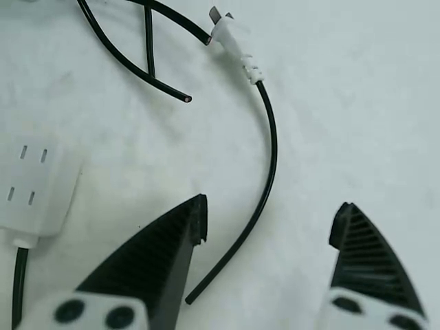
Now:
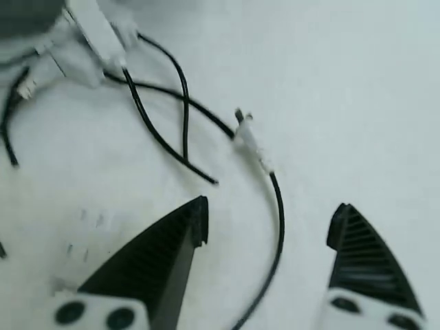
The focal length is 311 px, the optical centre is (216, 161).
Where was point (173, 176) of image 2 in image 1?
[137, 96]
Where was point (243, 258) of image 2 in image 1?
[228, 184]
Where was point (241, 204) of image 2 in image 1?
[223, 122]
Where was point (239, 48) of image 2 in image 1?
out of view
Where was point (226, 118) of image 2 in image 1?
[198, 19]
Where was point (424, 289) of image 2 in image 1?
out of view
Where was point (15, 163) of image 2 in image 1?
out of view
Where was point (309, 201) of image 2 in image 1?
[306, 109]
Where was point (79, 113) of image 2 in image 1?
[17, 32]
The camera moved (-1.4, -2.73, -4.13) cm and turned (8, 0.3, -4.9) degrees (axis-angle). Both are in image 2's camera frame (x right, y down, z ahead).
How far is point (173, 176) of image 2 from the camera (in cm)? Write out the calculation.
Same point in image 1: (137, 96)
Lens distortion: small
Without the rotation = (137, 96) rotated by (-8, -0.3, 4.9) degrees = (141, 134)
Parallax in y = 134 - 176 = -42 px
Pixels from centre = 134 - 161 = -27 px
Depth = (focal length · move down - pixels from centre · move ahead) / parallax = (311 · (-2.73) - (-27) · (-4.13)) / (-42) = (-849.03 - 111.51) / (-42) = -960.54 / (-42) = 22.9 cm
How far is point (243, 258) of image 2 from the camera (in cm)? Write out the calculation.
Same point in image 1: (228, 184)
Lens distortion: small
Without the rotation = (228, 184) rotated by (-8, -0.3, 4.9) degrees = (223, 229)
Parallax in y = 229 - 258 = -29 px
Pixels from centre = 229 - 161 = 68 px
Depth = (focal length · move down - pixels from centre · move ahead) / parallax = (311 · (-2.73) - 68 · (-4.13)) / (-29) = (-849.03 - (-280.84)) / (-29) = -568.19 / (-29) = 19.6 cm
